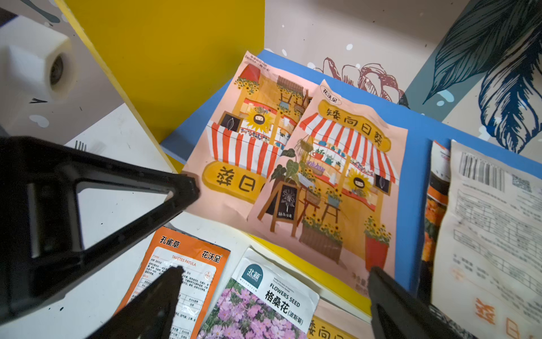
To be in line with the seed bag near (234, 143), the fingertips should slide 3.2cm left.
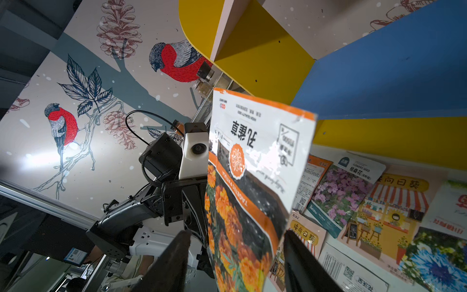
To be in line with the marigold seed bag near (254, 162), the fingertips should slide 1.1cm right.
